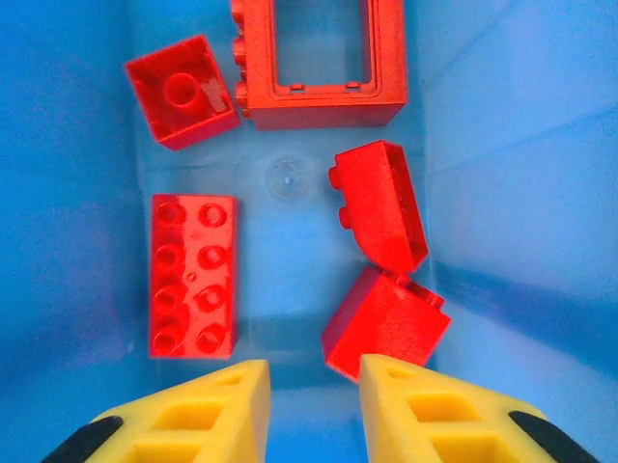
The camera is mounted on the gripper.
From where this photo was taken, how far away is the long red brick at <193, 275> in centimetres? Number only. 14.5
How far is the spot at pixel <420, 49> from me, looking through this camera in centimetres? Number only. 15.7
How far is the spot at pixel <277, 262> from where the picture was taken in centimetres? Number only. 16.7
